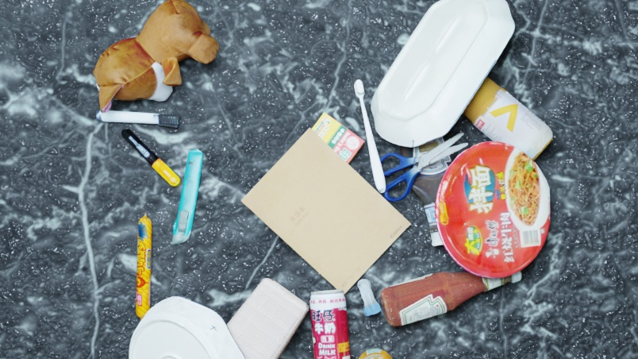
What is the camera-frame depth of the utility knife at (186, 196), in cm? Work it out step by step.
Opposite edges: (198, 149), (179, 243)
True span across the line of sight ≈ 14.8 cm
Apparent span = √((198 − 179)² + (243 − 149)²) = 96 px
Focal length ≈ 730 px
Distance = focal length × true span / apparent span = 730 × 14.8 / 96 = 112.5 cm
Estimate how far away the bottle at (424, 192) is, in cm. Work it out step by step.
Opposite edges: (419, 146), (441, 245)
True span across the line of sight ≈ 15.2 cm
Apparent span = √((441 − 419)² + (245 − 146)²) = 101 px
Distance = focal length × true span / apparent span = 730 × 15.2 / 101 = 109.9 cm
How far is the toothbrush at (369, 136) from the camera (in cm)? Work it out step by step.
Opposite edges: (356, 79), (382, 193)
True span across the line of sight ≈ 17.6 cm
Apparent span = √((382 − 356)² + (193 − 79)²) = 117 px
Distance = focal length × true span / apparent span = 730 × 17.6 / 117 = 109.8 cm
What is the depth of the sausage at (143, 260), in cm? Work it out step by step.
Opposite edges: (145, 215), (142, 317)
True span across the line of sight ≈ 15.6 cm
Apparent span = √((145 − 142)² + (317 − 215)²) = 102 px
Distance = focal length × true span / apparent span = 730 × 15.6 / 102 = 111.6 cm
